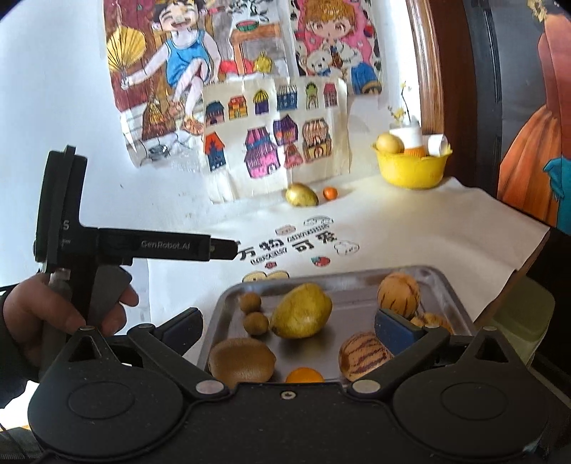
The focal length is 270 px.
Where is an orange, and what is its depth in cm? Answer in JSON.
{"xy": [304, 375], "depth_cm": 21.3}
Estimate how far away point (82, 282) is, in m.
0.148
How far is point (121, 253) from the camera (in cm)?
15.8
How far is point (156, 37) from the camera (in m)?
0.347
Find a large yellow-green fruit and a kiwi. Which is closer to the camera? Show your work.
Large yellow-green fruit: pixel (301, 316), depth ≈ 26.4 cm
Kiwi: pixel (242, 360), depth ≈ 22.5 cm
Depths: 22.5 < 26.4
Answer: kiwi
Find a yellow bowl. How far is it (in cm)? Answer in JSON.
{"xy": [410, 171], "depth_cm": 54.3}
